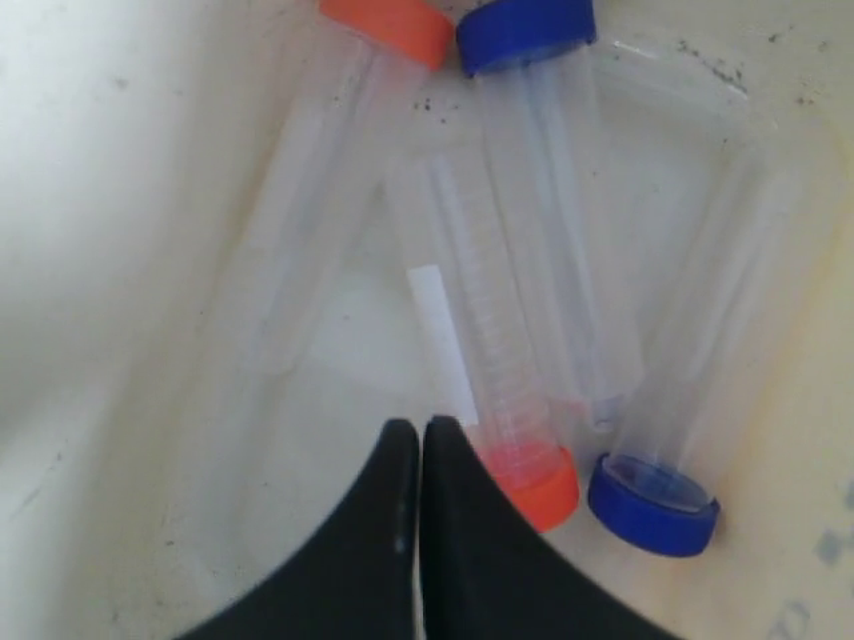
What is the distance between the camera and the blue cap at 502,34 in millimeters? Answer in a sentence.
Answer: The camera sees the blue cap at 502,34 at a depth of 158 millimetres.
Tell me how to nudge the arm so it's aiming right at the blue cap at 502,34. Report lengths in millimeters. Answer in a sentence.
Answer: The end effector points straight at the blue cap at 502,34 after shifting 20 millimetres to the right and 75 millimetres up.
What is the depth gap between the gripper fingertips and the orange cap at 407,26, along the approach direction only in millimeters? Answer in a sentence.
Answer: Measured along the approach axis, the fingertips are short of the orange cap at 407,26 by 69 millimetres.
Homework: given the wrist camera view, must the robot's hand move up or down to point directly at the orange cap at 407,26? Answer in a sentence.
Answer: The gripper, to aim squarely at the orange cap at 407,26, must move in the image up.
